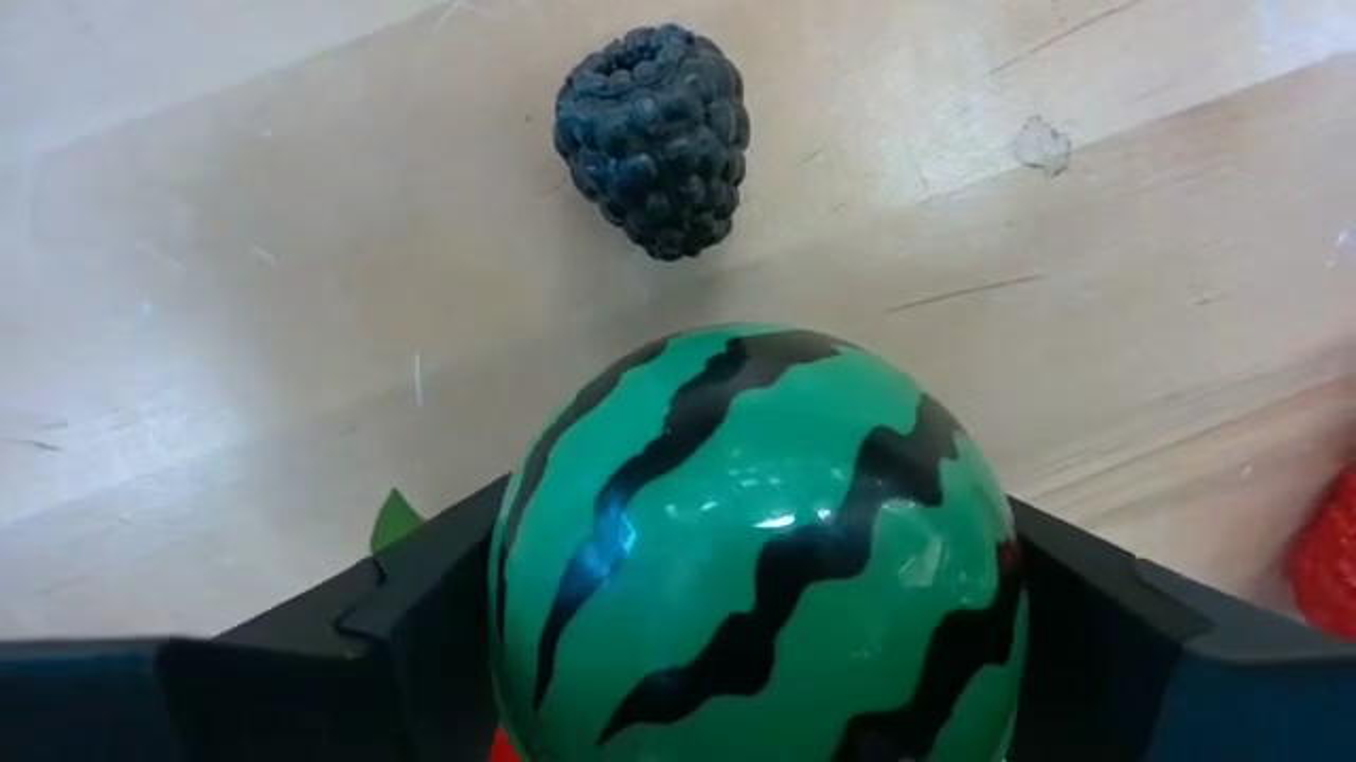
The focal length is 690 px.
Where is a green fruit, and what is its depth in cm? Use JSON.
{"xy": [759, 600], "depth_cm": 6.3}
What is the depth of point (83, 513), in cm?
10.4
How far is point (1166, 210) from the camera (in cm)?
10.6
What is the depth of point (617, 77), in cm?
7.7
